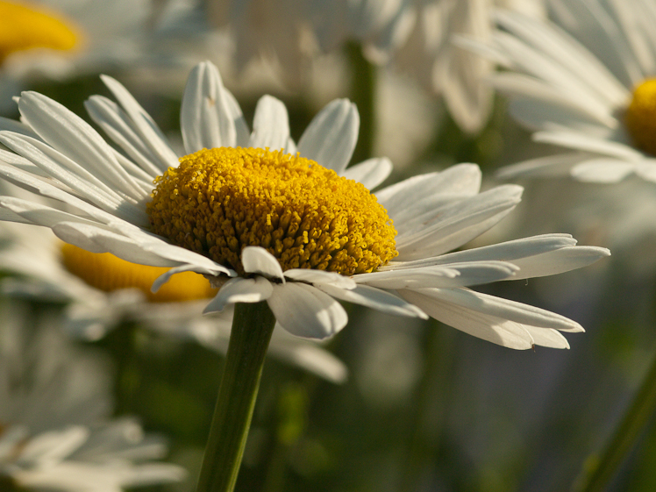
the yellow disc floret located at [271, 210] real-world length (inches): 0.7
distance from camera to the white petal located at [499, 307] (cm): 9.3
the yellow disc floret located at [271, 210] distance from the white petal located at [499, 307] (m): 0.020
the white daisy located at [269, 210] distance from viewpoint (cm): 10.3
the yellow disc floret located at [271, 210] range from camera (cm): 10.3
